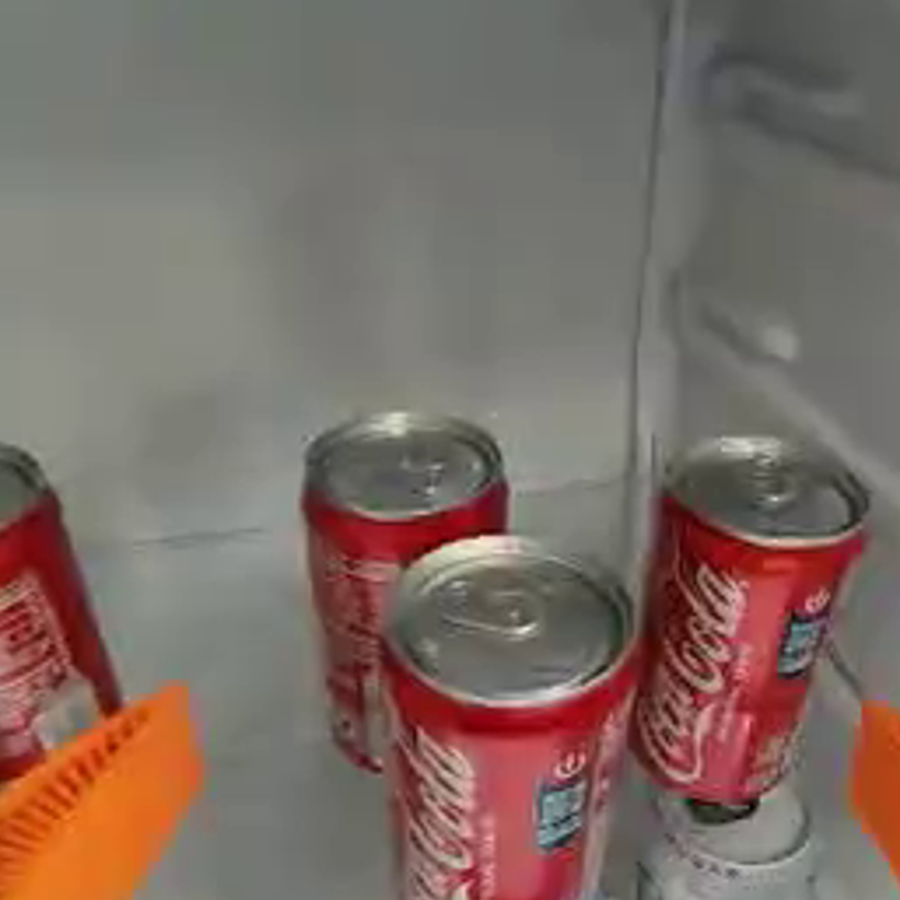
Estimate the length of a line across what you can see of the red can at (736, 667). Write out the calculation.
Actual span ≈ 11.3 cm
Edge pixels: (711, 801), (779, 439)
Apparent span = √((779 - 711)² + (801 - 439)²) = 368 px
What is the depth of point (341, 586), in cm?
22.9
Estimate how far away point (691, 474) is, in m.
0.238
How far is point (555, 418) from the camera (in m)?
0.439
